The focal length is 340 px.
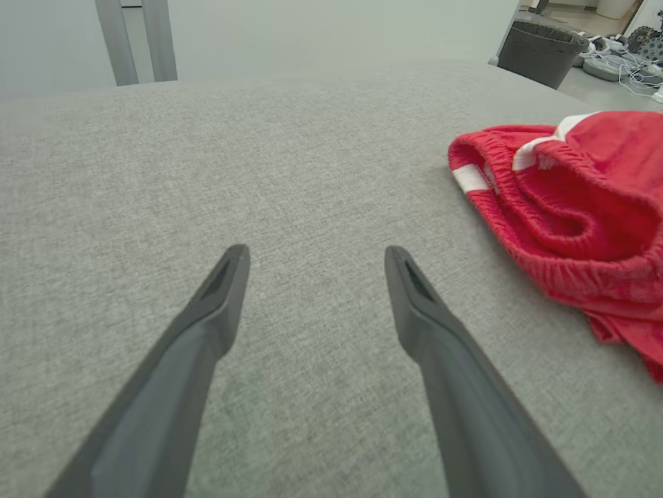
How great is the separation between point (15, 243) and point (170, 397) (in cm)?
12.5

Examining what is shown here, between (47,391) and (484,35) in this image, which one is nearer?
(47,391)

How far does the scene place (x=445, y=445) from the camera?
0.070m

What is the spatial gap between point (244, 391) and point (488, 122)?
306mm

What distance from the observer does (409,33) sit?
0.773 meters

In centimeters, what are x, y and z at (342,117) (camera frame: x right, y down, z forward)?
(0.8, -10.3, 26.1)

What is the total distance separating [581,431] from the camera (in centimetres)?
12.9

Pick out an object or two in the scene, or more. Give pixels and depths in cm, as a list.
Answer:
- dark bin [541,44]: 105.7 cm
- garment [610,236]: 15.6 cm

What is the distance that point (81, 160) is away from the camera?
172 mm

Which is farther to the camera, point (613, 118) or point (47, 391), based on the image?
point (613, 118)

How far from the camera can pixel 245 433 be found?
102 millimetres

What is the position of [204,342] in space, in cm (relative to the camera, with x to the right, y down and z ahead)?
(-2.8, 2.1, 7.3)

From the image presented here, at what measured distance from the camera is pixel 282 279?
141mm

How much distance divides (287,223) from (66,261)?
0.311 ft

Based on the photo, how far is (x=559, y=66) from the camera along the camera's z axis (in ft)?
3.589

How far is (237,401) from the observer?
10.7 centimetres

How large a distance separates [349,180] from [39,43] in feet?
1.696

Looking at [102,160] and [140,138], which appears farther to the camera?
[140,138]
